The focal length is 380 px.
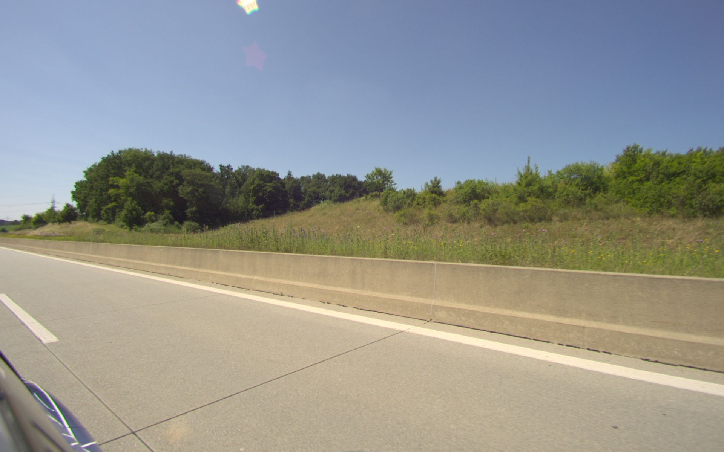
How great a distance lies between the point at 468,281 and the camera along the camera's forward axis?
570 cm

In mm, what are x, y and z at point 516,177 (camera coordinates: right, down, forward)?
(16355, -4730, 38469)

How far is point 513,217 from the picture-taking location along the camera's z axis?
33.2 meters

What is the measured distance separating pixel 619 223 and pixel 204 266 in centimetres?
2873

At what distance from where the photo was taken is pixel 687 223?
24.8 metres

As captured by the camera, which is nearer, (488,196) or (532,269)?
(532,269)

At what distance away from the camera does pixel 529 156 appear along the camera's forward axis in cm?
3770

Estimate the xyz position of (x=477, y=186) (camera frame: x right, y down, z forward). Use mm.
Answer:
(12325, -3781, 38163)

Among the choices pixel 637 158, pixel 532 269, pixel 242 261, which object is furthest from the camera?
pixel 637 158

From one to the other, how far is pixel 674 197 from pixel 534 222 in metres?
9.19

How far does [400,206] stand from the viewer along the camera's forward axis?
44.0m

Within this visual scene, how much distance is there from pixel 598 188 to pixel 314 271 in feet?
113

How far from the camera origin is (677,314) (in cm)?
410

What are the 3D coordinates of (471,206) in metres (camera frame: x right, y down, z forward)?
(11.40, -1.71, 37.12)

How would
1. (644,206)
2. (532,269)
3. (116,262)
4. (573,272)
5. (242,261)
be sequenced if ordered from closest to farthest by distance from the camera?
(573,272) → (532,269) → (242,261) → (116,262) → (644,206)

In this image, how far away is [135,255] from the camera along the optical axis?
1494 centimetres

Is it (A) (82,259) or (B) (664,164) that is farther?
(B) (664,164)

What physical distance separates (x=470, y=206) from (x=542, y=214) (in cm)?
755

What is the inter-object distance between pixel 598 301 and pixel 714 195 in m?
28.2

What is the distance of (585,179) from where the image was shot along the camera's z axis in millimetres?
32534

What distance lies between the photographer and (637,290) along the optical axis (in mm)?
4358

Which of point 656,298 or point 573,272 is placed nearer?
point 656,298

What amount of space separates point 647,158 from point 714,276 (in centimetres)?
3243
